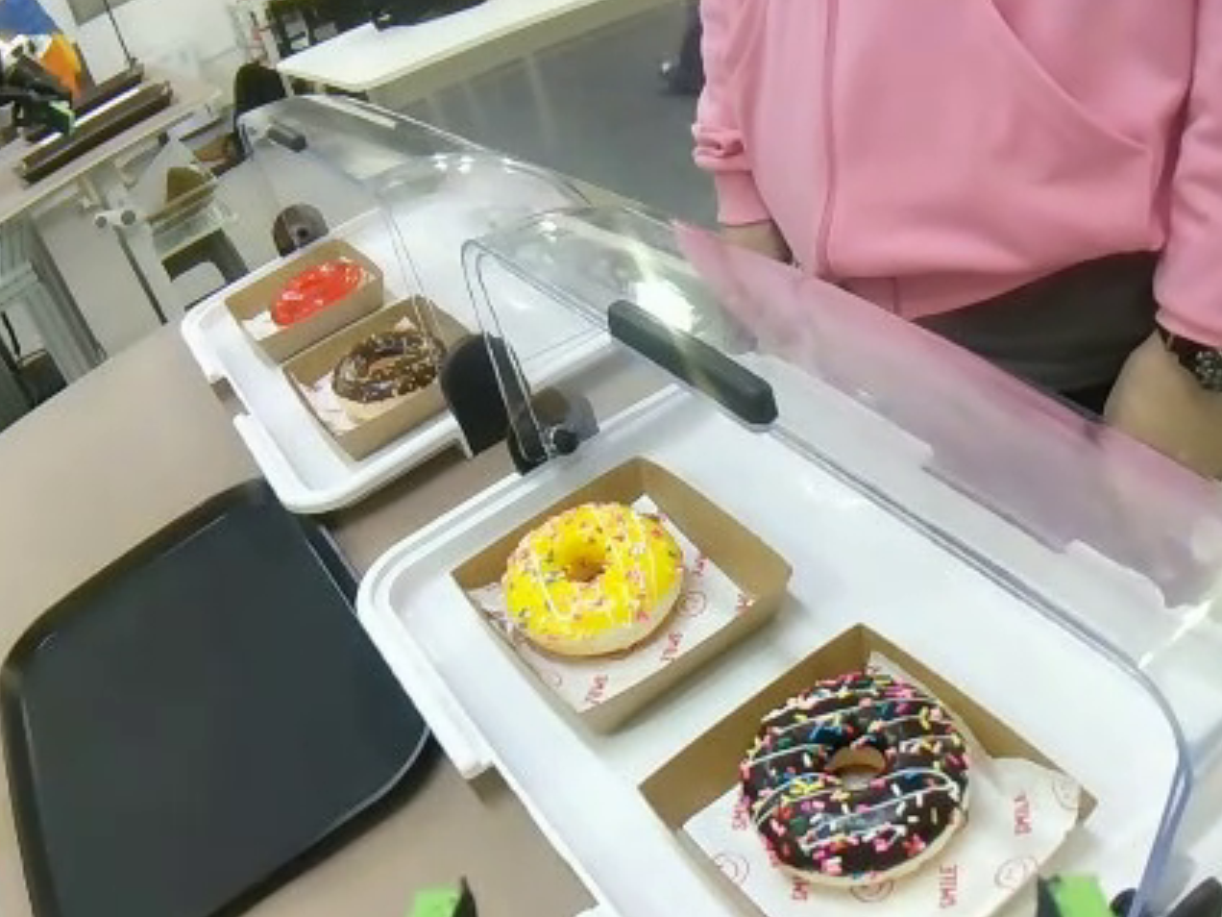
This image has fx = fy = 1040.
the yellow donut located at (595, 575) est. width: 9.3 cm.
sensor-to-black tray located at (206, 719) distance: 55.6 cm.
